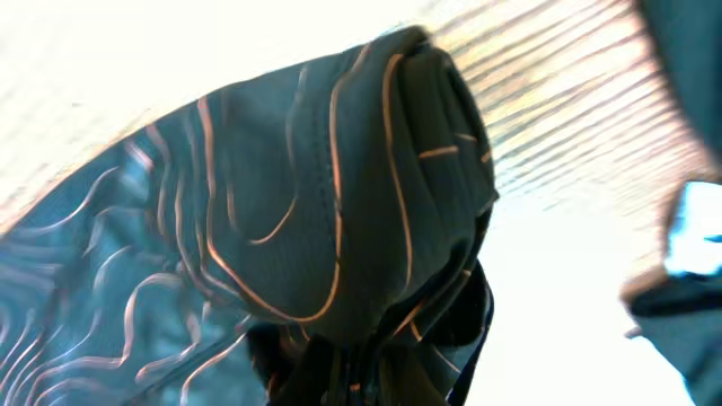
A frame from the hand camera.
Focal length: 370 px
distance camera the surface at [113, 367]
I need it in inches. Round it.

~8 inches

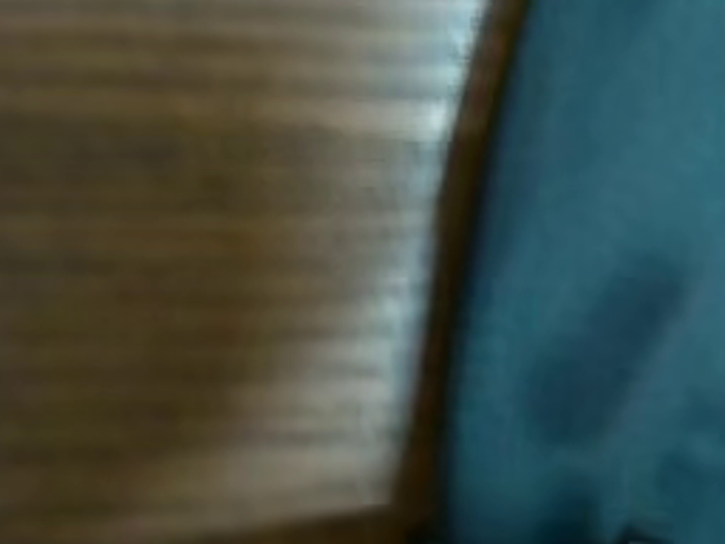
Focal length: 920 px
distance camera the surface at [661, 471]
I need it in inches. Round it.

~4 inches

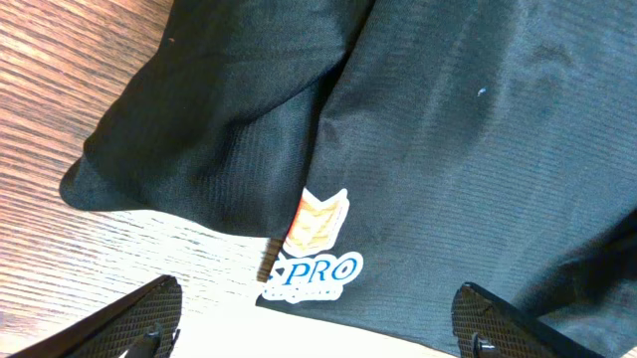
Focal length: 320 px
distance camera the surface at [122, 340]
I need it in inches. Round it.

~3 inches

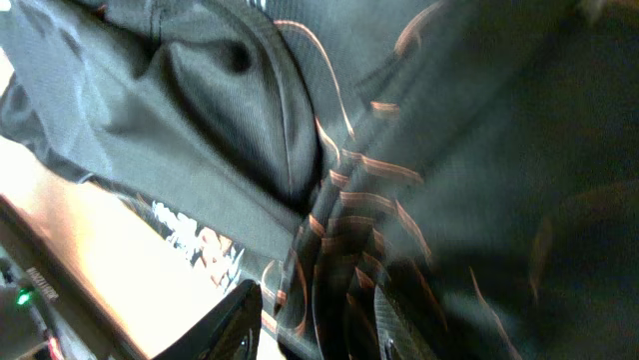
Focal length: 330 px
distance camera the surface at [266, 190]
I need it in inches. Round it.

~4 inches

